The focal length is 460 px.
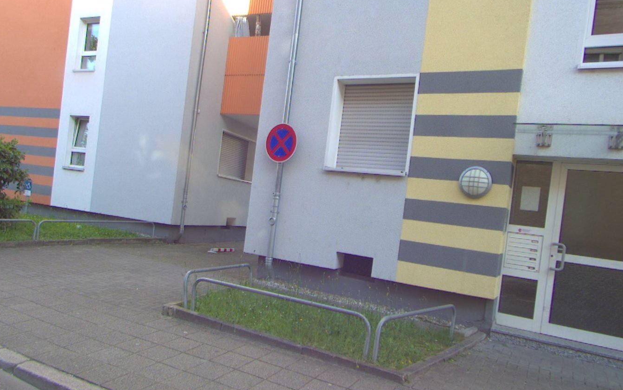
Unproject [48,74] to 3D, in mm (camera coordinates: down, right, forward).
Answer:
(-3548, -8030, 13703)

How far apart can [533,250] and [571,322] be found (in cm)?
94

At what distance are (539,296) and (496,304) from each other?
554 millimetres

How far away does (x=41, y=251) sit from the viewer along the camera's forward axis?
335 inches

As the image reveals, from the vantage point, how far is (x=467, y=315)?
6077 mm

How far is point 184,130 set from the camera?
1180 cm

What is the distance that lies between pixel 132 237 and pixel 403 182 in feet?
24.3

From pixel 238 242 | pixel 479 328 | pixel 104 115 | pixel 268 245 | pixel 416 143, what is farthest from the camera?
pixel 238 242

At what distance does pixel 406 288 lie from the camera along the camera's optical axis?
643cm

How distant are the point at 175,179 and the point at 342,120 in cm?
604

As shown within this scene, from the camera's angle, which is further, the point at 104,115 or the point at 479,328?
the point at 104,115

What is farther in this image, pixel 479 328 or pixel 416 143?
pixel 416 143

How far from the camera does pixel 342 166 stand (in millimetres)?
7172

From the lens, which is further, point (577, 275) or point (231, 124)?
point (231, 124)

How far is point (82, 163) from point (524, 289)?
12.2m

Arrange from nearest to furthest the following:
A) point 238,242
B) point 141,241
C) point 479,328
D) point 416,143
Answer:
point 479,328 → point 416,143 → point 141,241 → point 238,242

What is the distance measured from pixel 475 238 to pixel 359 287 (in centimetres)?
178

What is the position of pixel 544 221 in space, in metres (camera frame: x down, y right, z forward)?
(0.34, 2.97, 6.03)

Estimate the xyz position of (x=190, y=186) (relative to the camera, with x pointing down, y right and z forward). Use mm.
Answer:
(-208, -3290, 12246)

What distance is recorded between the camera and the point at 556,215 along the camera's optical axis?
5961 mm

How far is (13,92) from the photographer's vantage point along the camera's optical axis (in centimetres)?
1429

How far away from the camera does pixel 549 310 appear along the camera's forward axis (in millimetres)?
5928

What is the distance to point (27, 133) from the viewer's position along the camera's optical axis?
45.6 ft
